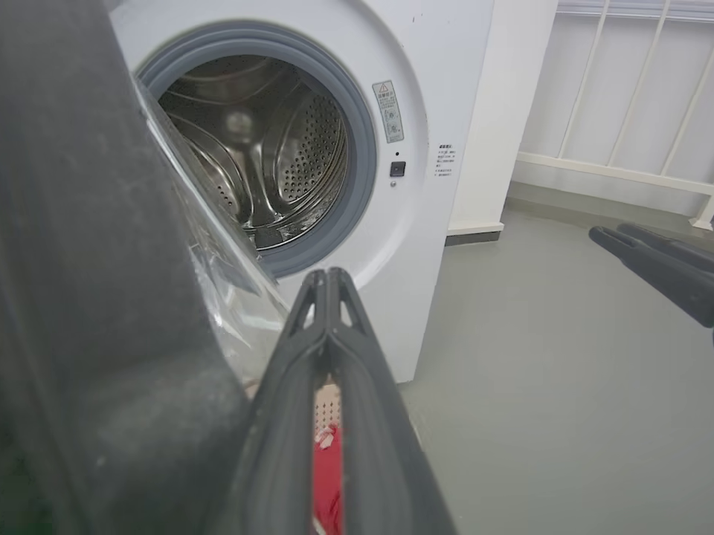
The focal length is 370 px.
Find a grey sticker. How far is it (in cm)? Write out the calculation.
Location: (387, 112)
Opposite edges: (381, 82), (397, 140)
Apparent span = √((397 − 381)² + (140 − 82)²) = 60 px
Physical span ≈ 7.9 cm
Distance from the camera = focal length × physical span ÷ apparent span = 370 × 7.9 ÷ 60 = 48.7 cm
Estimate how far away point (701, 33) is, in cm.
124.9
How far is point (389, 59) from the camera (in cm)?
45.3
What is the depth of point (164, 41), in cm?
39.2
